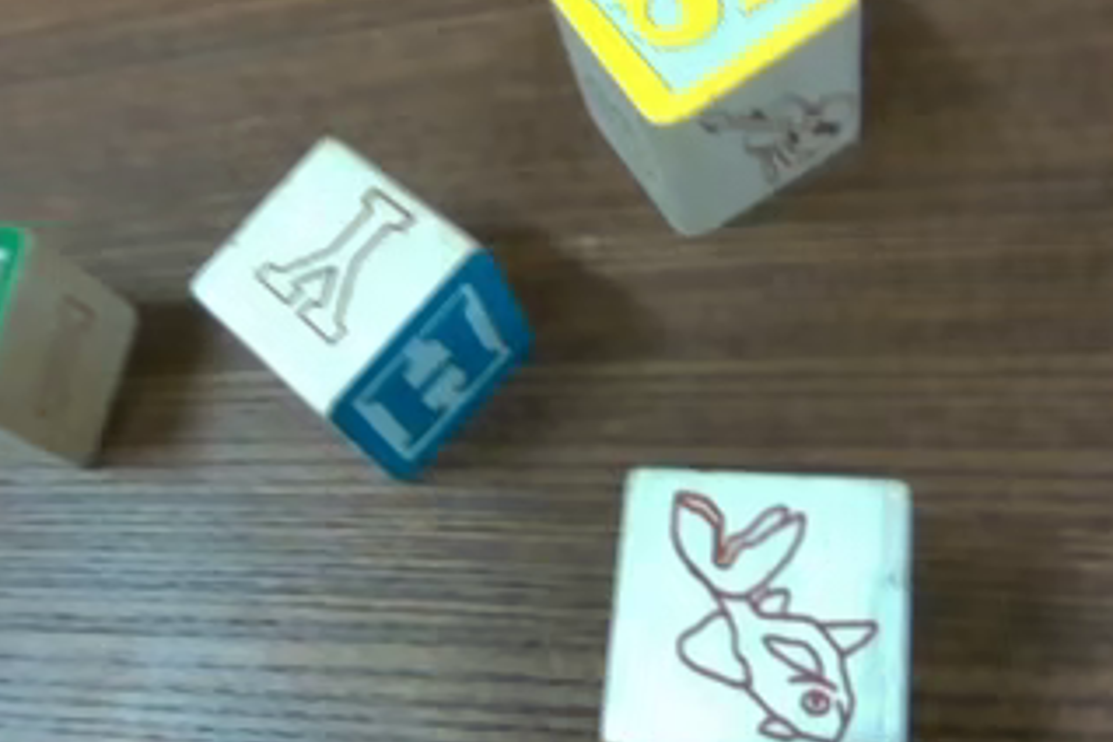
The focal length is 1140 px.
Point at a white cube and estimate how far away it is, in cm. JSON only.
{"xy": [761, 624], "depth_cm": 11.6}
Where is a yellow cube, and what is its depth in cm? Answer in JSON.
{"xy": [712, 29], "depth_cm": 14.1}
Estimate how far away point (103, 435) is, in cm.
19.0
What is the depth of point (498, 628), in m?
0.156
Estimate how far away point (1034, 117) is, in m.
0.156
